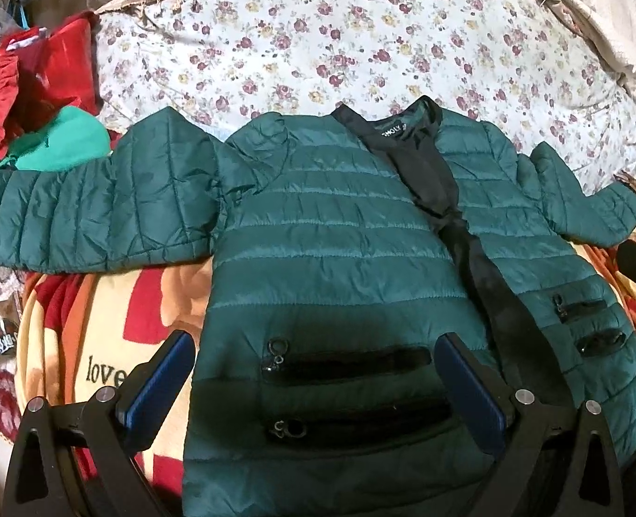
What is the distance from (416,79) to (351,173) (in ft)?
0.881

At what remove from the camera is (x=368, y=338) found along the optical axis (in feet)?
0.618

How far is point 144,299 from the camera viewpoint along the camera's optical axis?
23.4cm

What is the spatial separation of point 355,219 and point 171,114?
9.02 inches

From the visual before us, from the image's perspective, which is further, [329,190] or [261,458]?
[329,190]

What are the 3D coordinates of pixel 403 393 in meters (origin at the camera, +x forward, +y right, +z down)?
(0.160, 0.053, 0.084)

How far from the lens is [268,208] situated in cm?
27.5

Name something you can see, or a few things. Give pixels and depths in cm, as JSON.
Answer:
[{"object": "floral quilt", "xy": [365, 40], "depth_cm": 40.0}, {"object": "patterned blanket", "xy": [98, 326], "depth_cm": 21.0}]

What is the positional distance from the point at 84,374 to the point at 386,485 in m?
0.252

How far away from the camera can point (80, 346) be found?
0.642 ft

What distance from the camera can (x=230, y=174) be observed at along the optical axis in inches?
10.99

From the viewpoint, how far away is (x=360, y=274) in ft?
0.747

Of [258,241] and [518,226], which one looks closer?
[258,241]

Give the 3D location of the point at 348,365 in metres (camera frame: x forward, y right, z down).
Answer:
(0.174, 0.020, 0.068)

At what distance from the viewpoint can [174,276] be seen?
0.849ft

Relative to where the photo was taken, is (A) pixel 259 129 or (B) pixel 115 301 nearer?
(B) pixel 115 301

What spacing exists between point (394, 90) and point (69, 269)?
54.2 centimetres

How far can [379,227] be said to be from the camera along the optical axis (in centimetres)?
28.3
